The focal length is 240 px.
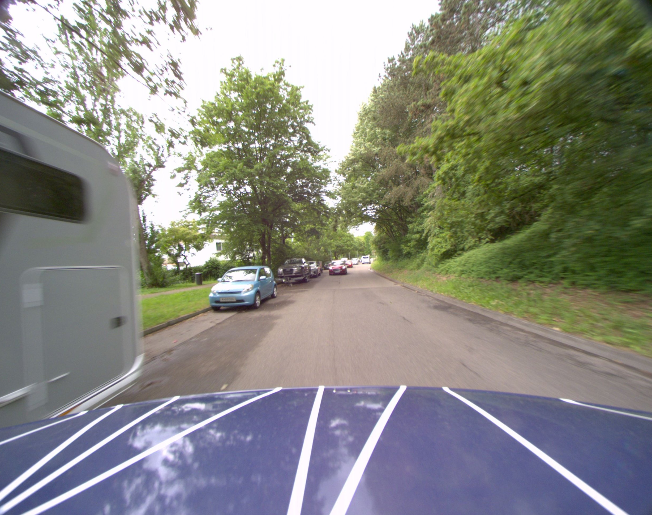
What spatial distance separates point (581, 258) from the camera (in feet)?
19.6

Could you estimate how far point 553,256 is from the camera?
665 centimetres

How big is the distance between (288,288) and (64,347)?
533 inches

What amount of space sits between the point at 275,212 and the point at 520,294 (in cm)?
1578

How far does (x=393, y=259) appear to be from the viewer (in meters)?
25.3

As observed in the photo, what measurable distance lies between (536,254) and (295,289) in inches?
453

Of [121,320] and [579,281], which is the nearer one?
[121,320]

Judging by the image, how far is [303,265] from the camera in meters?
18.1

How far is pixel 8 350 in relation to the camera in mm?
1548

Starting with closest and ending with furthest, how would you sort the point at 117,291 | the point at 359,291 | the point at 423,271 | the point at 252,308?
the point at 117,291, the point at 252,308, the point at 359,291, the point at 423,271

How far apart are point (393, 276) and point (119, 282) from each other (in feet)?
60.2

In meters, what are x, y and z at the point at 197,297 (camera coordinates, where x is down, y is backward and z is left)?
(1.96, -11.66, 6.35)

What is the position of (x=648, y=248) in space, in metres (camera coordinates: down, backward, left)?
(-0.18, -5.00, -6.47)

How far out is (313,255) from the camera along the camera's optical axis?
36.6 meters

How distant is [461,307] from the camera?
751 cm

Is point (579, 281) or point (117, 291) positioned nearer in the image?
point (117, 291)

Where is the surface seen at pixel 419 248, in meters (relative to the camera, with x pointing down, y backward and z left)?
(-0.62, -17.07, -6.49)

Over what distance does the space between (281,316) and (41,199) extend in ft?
19.9

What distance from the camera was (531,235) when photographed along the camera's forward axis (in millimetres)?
9172

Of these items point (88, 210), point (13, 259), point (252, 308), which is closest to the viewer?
point (13, 259)

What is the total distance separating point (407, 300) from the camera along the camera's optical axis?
984 centimetres

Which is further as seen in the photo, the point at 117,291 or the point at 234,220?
the point at 234,220

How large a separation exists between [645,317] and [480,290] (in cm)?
404
